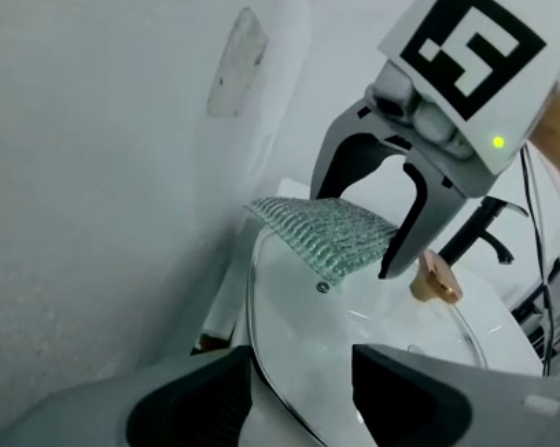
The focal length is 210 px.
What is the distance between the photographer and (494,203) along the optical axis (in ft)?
0.850

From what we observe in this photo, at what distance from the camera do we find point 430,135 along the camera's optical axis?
96mm

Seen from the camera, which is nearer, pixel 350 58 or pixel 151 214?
pixel 151 214

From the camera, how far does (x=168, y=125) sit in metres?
0.074

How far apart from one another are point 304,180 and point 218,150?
0.274 metres

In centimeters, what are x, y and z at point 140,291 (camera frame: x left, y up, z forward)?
(7.3, -3.3, 9.5)

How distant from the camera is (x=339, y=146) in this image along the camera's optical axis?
0.166 meters

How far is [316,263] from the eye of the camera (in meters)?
0.107

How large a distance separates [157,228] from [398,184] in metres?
0.417

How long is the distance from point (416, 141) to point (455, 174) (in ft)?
0.102

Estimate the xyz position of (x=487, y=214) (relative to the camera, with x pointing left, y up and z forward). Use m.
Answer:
(-0.369, 0.027, 0.267)

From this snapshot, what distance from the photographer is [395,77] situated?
0.310ft

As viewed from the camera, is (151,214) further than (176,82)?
Yes

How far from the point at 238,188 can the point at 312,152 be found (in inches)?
7.50

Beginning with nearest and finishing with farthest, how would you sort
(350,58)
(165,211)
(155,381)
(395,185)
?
1. (155,381)
2. (165,211)
3. (350,58)
4. (395,185)

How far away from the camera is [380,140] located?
13.7 centimetres

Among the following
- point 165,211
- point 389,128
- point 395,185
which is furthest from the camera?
point 395,185

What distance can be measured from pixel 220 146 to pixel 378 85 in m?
0.107

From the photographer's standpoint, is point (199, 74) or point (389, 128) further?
point (389, 128)

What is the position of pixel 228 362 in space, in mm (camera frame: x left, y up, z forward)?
(21, -53, 69)

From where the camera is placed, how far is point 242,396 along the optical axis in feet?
0.245

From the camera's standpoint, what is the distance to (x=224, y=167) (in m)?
0.165

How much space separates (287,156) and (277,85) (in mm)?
171
